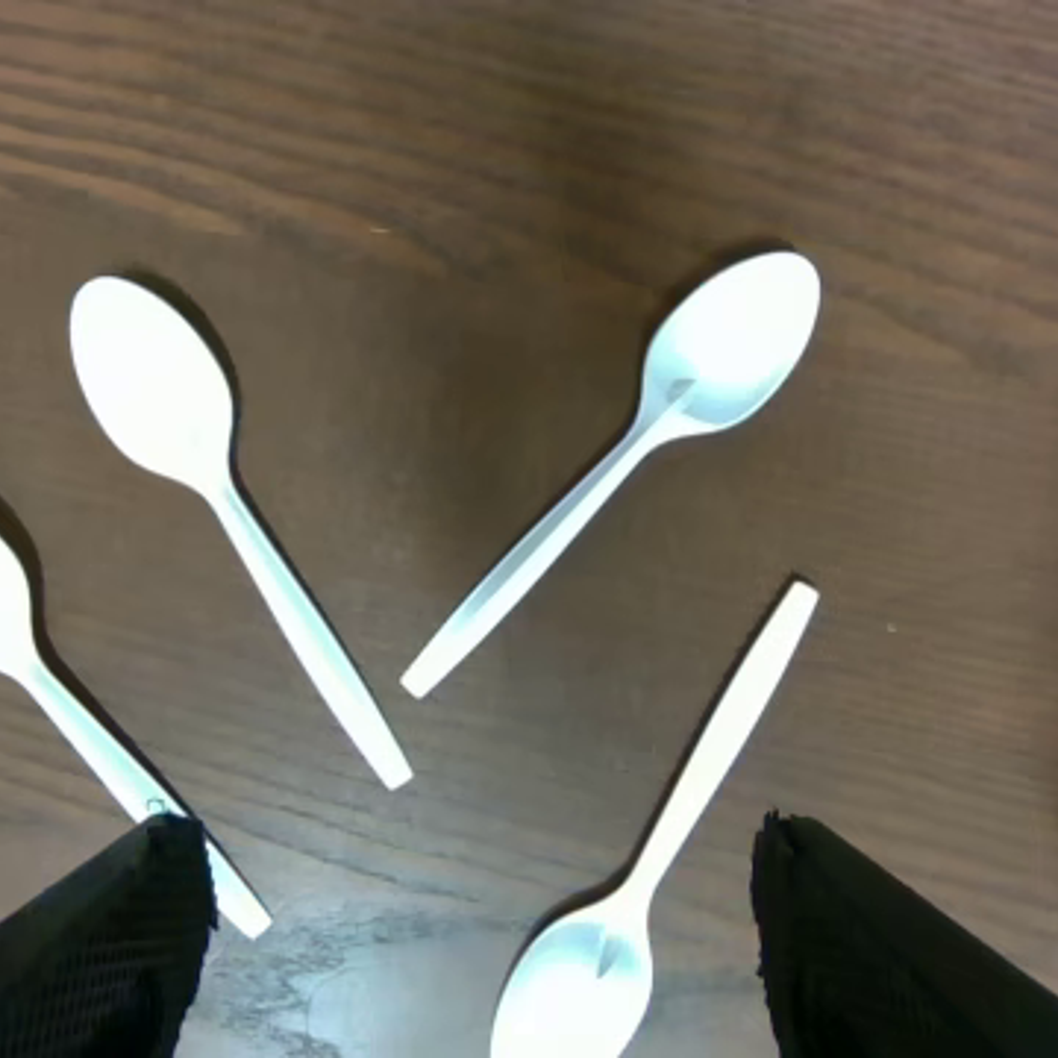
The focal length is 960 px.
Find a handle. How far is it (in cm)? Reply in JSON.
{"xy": [304, 627], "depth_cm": 27.7}
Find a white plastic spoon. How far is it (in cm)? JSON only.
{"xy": [154, 383], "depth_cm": 27.4}
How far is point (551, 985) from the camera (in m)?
0.26
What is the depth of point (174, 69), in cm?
29.7
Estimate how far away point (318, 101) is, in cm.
29.6
